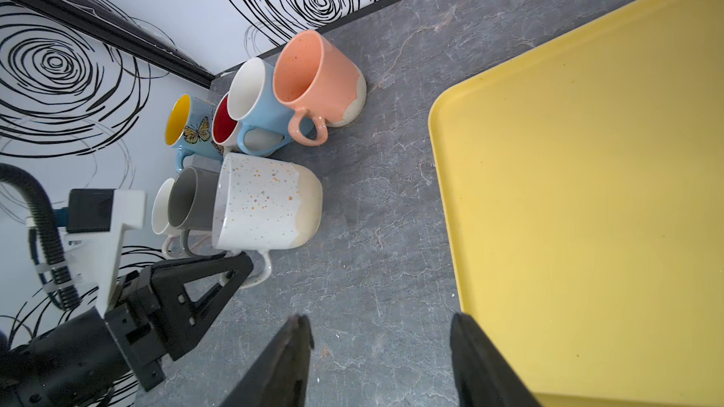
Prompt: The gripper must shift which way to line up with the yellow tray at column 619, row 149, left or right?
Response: Right

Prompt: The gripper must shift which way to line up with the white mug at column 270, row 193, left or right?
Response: Left

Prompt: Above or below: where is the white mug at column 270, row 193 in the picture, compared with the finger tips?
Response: Above

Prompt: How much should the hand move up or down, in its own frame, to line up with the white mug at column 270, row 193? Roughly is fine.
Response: Down: 2 in

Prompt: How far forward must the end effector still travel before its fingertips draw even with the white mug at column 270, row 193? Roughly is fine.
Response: 7 in

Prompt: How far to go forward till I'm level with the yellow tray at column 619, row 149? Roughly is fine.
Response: 6 in

